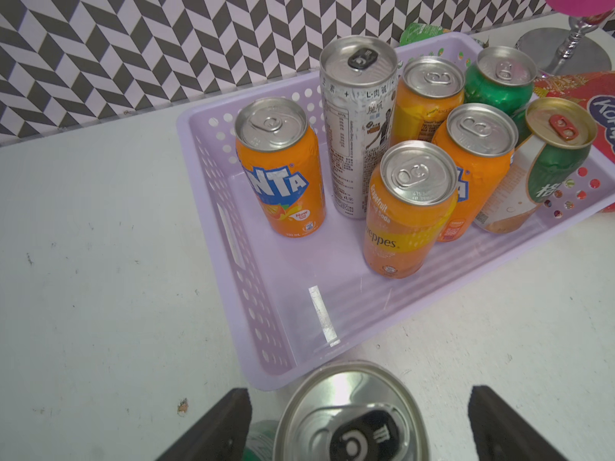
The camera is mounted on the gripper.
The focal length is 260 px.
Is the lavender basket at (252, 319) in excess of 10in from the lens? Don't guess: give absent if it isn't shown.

no

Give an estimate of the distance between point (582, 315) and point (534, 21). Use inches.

21.4

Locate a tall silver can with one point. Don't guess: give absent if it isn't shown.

(355, 119)

